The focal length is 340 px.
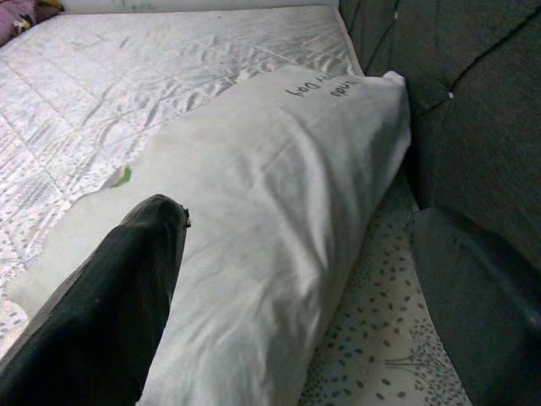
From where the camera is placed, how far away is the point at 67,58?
102.0 cm

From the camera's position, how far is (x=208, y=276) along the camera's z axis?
0.290 m

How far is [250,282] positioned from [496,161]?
10.44 inches

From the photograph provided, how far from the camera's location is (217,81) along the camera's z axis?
88.0cm

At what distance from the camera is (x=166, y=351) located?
25.8 cm

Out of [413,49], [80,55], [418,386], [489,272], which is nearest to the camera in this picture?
[489,272]

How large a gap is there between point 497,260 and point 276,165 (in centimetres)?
31.2

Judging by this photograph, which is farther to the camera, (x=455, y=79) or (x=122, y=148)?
(x=122, y=148)

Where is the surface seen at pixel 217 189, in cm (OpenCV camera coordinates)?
(-5.5, -1.2, 35.0)

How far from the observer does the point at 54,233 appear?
393 millimetres

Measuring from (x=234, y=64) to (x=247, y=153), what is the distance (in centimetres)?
65.2

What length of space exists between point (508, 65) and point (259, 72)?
26.58 inches

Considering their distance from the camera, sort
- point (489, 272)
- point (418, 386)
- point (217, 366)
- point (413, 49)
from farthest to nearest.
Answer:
point (413, 49)
point (418, 386)
point (217, 366)
point (489, 272)

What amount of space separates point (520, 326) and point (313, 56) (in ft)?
3.261

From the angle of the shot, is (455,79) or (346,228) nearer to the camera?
(346,228)

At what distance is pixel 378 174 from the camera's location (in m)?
0.450

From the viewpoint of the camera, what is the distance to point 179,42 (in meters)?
1.073

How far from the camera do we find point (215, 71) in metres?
0.922

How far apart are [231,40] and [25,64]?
599 mm

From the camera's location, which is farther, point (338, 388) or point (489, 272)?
point (338, 388)

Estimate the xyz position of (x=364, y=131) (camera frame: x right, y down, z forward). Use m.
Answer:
(0.122, -0.093, 0.458)

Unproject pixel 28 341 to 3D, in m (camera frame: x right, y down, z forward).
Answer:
(-0.037, 0.021, 0.053)

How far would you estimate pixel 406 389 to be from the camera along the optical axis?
14.16 inches
